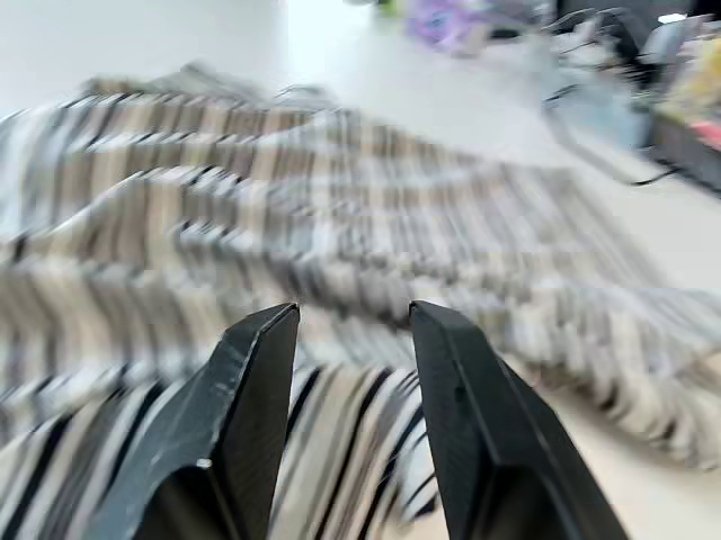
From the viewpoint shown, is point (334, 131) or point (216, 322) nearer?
point (216, 322)

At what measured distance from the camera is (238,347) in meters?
0.07

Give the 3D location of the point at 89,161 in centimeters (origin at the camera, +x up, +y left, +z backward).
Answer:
(7.6, 16.2, -20.3)

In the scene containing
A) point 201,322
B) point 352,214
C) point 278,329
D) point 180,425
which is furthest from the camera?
point 352,214

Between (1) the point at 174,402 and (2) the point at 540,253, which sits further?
(2) the point at 540,253

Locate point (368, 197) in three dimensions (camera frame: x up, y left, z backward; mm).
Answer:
(72, -6, -267)

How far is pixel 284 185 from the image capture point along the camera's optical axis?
9.64 inches

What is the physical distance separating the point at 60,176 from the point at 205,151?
0.09 meters

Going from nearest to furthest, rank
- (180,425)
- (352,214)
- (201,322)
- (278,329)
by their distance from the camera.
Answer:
(180,425) → (278,329) → (201,322) → (352,214)

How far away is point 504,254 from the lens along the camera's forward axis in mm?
257

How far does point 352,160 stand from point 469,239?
4.76 inches

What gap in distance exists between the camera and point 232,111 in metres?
0.29

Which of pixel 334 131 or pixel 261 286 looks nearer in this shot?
pixel 261 286

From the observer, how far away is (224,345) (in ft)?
0.23

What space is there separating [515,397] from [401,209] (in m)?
0.22

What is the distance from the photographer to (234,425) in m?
0.06

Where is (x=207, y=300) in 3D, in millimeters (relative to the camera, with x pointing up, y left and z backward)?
(-5, 74, -165)

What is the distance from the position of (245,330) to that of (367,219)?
7.24 inches

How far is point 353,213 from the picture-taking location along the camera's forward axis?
0.25m

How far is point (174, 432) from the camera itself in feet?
0.18

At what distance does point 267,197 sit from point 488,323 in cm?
16.2

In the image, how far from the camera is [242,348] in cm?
6.9

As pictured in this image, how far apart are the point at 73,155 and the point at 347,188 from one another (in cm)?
17.3
